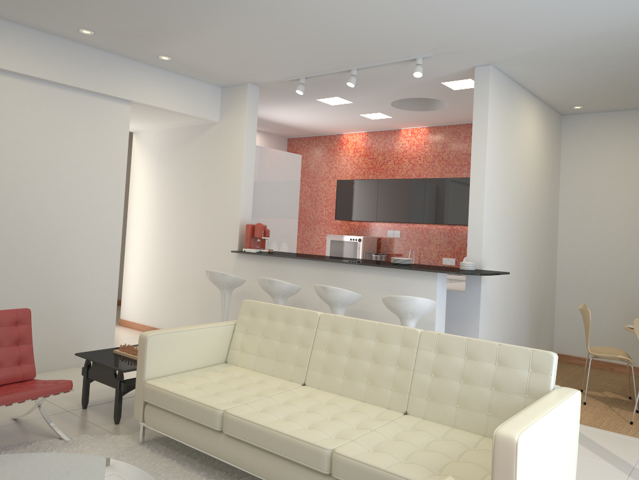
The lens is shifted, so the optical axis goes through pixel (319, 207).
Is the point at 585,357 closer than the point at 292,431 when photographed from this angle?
No

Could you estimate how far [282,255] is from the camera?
586cm

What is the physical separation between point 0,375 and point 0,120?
7.72ft

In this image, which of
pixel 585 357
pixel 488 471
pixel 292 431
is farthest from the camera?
pixel 585 357

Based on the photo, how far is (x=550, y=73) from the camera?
554 cm

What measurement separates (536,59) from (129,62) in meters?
4.09

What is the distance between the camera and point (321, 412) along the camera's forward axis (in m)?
3.21

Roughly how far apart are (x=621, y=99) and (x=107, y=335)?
628 cm

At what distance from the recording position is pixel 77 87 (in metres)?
5.40

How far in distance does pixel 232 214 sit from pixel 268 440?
3.88 meters

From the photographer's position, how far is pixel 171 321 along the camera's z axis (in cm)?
712

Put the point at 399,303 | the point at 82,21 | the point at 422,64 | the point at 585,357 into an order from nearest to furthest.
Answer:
the point at 399,303
the point at 82,21
the point at 422,64
the point at 585,357

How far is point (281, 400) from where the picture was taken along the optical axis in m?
3.42

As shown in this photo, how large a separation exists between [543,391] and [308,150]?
751cm

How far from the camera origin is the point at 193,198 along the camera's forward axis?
7025 mm

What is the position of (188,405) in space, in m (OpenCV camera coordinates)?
(-0.79, 1.20, 3.34)

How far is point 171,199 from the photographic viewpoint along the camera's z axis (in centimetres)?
729

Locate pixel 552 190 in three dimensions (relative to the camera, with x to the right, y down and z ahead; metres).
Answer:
(2.95, -0.21, 6.99)

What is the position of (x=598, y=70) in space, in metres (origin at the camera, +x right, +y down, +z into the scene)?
(2.72, -1.33, 5.38)

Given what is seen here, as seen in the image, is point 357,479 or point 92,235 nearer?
point 357,479

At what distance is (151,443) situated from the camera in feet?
12.2

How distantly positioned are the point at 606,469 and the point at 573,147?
14.7ft

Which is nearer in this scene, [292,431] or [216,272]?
[292,431]
